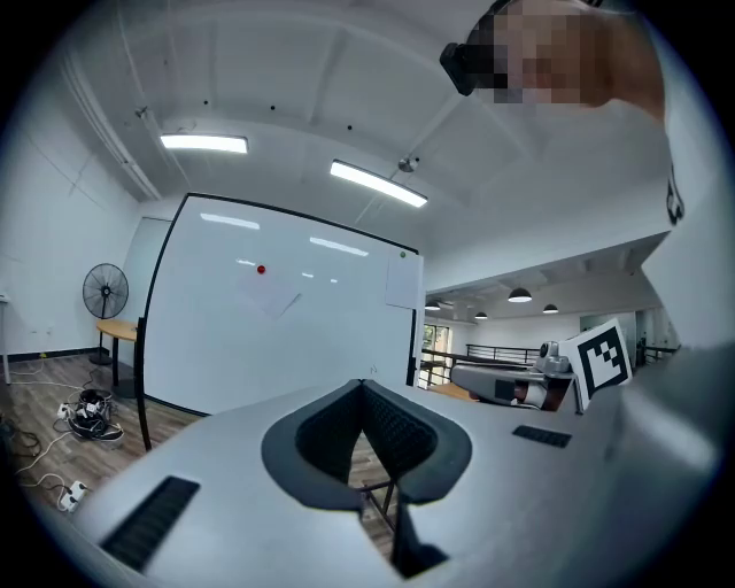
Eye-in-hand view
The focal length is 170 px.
At what distance from the camera does the spot at pixel x=304, y=149 appear?
6.7 ft.
Let me know the depth of the spot at pixel x=455, y=244.
9.9 ft.
Judging from the image, how far is the spot at pixel x=455, y=244 from the spot at pixel x=362, y=339?
10.1 ft.
Check whether the distance from the camera to the spot at pixel x=377, y=146 is below 3 ft.
Nope.
